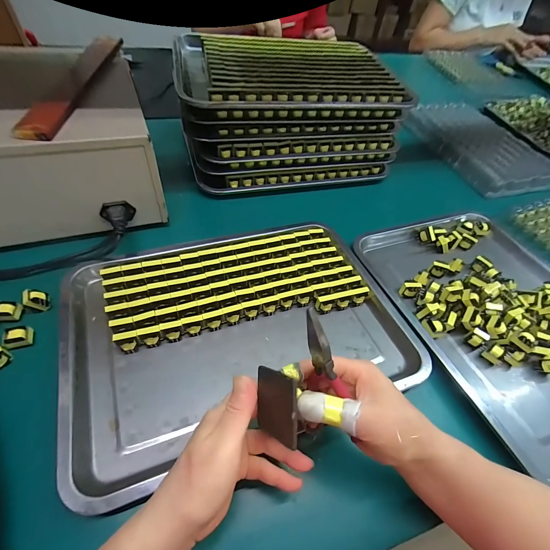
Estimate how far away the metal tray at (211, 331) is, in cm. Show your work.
Edges: (59, 494), (423, 345)
Physical size ≈ 48.9 cm
Size in the image = √((423 − 59)² + (494 − 345)²) = 393 px
Focal length ≈ 280 px
Distance from the camera = focal length × physical size / size in the image = 280 × 48.9 / 393 = 34.8 cm
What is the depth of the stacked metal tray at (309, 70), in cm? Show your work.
Edges: (175, 84), (413, 93)
Physical size ≈ 42.2 cm
Size in the image = √((413 − 175)² + (93 − 84)²) = 238 px
Distance from the camera = focal length × physical size / size in the image = 280 × 42.2 / 238 = 49.6 cm
